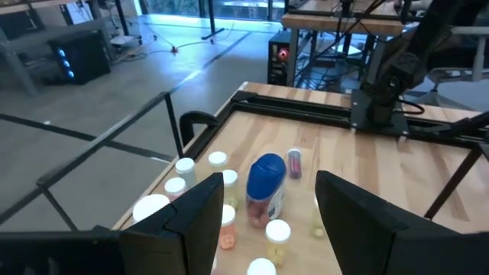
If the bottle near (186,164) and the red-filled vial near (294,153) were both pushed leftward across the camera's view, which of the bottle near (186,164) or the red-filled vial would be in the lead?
the bottle
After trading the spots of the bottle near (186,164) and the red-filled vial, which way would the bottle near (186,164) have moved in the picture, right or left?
right
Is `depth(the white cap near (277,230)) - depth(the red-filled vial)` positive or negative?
negative
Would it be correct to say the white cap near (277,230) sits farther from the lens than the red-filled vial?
no
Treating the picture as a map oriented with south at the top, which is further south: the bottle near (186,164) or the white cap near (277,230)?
the bottle
